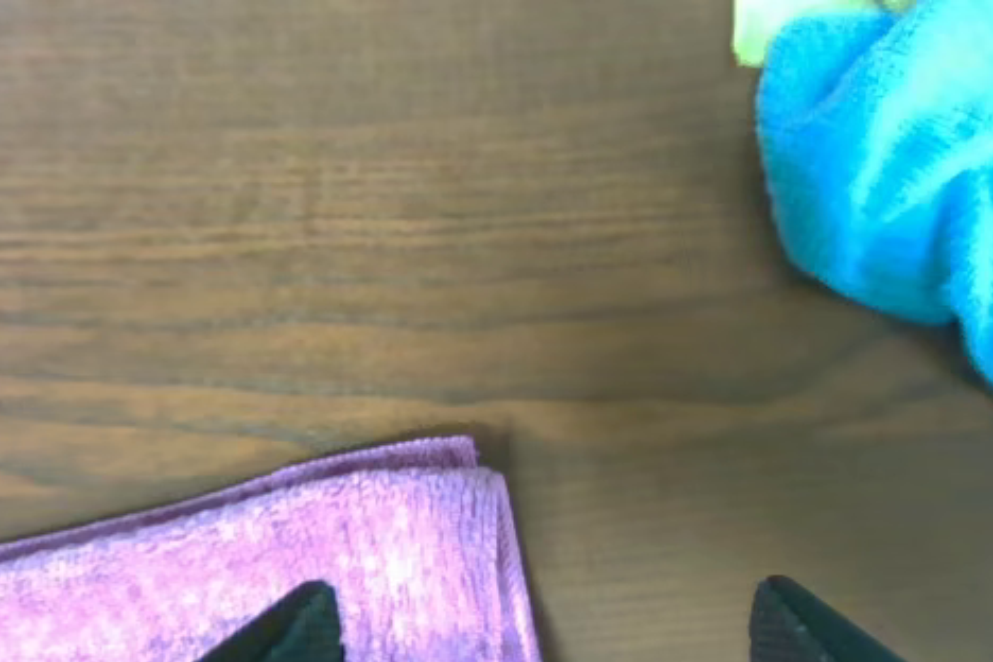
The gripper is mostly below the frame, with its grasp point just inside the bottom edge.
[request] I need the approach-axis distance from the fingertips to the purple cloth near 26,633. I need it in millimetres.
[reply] 76 millimetres.
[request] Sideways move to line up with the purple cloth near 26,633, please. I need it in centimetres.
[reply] Left: 14.8 centimetres.
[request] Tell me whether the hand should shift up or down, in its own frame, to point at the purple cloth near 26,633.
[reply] Down.
